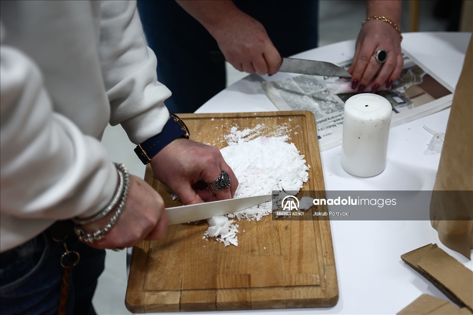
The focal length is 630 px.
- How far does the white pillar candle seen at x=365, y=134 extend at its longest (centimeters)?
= 11.6
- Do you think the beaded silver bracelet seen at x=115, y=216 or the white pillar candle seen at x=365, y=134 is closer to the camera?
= beaded silver bracelet
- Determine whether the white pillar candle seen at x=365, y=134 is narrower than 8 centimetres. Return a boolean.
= true
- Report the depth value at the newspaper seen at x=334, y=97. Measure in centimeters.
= 108.5
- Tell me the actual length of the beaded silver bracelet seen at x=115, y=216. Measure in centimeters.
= 9.1
